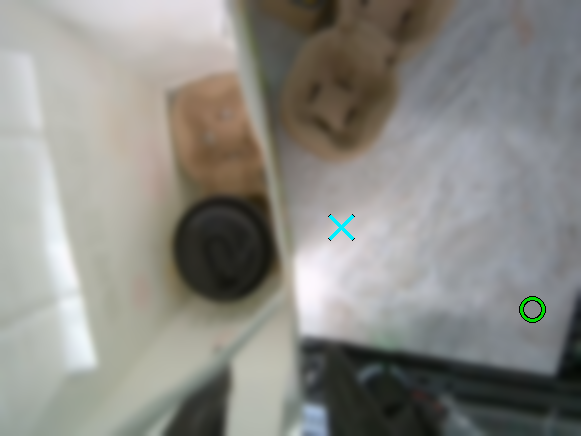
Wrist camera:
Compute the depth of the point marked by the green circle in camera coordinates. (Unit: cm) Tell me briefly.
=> I'd say 38.5 centimeters.
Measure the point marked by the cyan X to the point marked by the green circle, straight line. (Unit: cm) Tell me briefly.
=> Roughly 27.8 centimeters in a straight line.
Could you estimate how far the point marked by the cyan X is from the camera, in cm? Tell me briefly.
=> It's 35.5 centimeters away.
